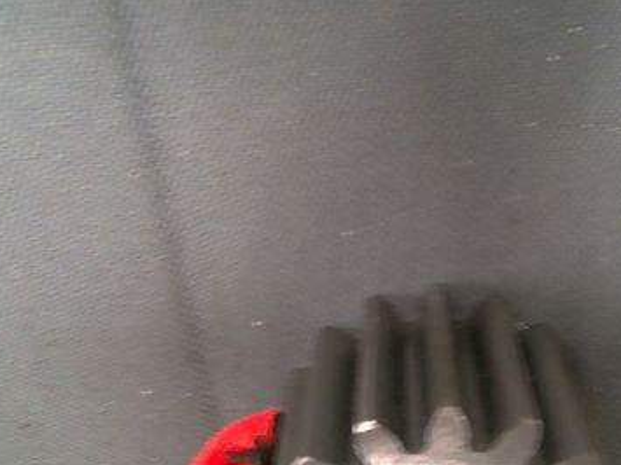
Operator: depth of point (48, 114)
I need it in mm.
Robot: Approximately 81 mm.
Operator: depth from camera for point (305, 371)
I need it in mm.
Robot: That's 95 mm.
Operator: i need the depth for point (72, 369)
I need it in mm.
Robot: Depth: 98 mm.
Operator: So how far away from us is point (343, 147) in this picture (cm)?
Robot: Roughly 8.1 cm.
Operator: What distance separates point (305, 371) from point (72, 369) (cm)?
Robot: Roughly 3.2 cm in a straight line.
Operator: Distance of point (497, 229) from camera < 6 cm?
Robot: nope
